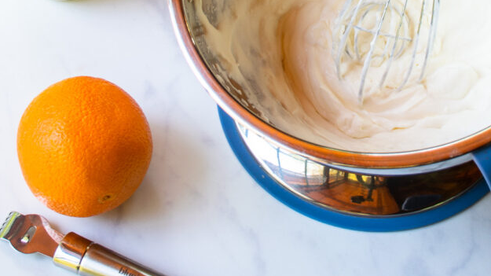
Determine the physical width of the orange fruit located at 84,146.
7.2 centimetres

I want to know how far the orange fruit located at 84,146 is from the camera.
61.4 centimetres

